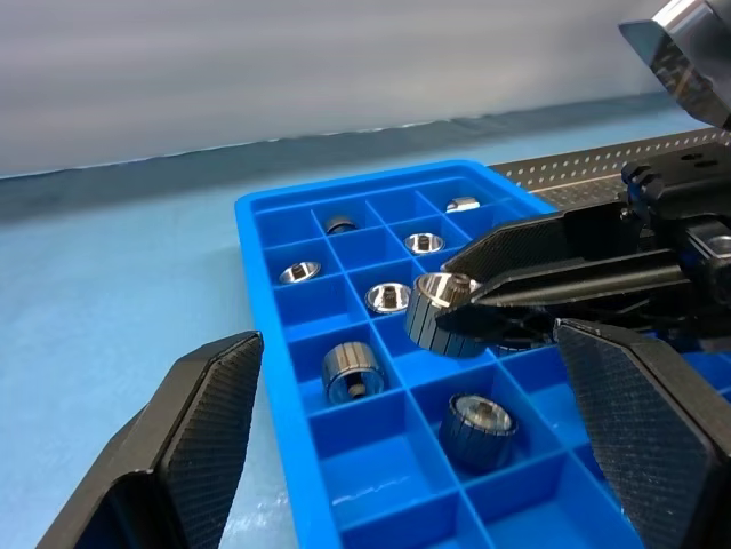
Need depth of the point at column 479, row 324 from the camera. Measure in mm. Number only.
132

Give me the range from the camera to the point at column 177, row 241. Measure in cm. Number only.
42.7

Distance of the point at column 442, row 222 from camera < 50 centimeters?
Yes.

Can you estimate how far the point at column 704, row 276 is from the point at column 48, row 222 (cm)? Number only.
56.3

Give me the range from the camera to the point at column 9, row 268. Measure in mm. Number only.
408

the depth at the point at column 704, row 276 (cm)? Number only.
11.3

